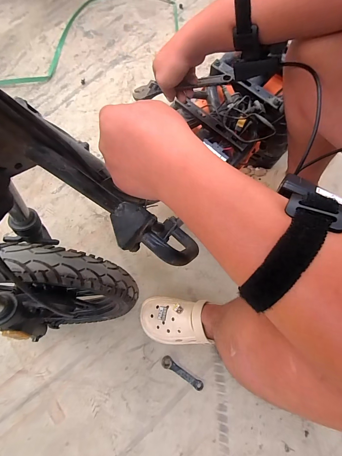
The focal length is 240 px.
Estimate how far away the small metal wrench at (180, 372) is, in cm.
64.4
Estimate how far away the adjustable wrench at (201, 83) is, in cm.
47.5
